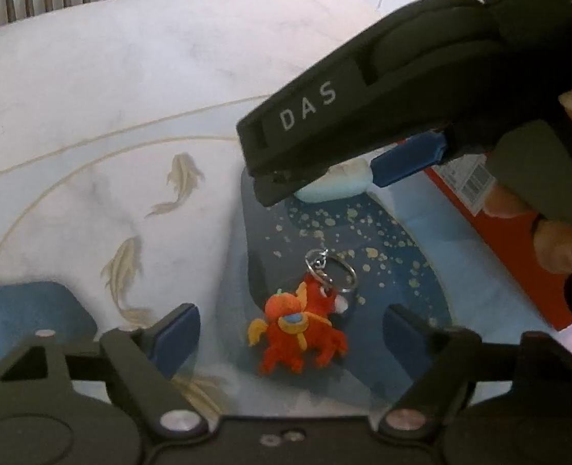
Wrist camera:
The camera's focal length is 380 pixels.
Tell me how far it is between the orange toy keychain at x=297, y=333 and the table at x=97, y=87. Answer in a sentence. The straight-line distance between the orange toy keychain at x=297, y=333 and the table at x=97, y=87 is 24.5 centimetres.
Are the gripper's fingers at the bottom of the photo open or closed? The gripper's fingers are open.
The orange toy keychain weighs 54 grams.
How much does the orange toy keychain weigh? The orange toy keychain weighs 54 grams.
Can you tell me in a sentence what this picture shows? A small orange-red toy animal on a keyring lies on a pale surface decorated with fish and dark blue shapes, with a black gripper in the foreground.
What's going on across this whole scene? A black gripper with blue-lined fingers is positioned around a small orange-red toy keychain on a light surface printed with golden fish and dark blue shapes. A dark device marked "DAS" reaches in from the upper right, with a hand partly visible at the edge. Behind it are a pale, rounded object and a red item with a barcode label.
